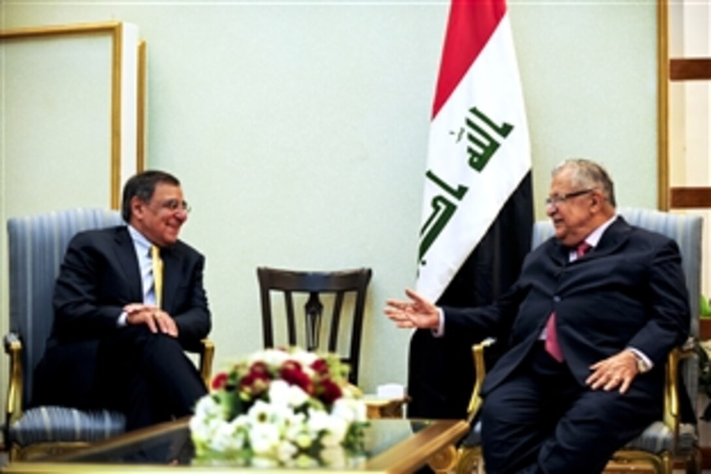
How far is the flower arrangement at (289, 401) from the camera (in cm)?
246.7
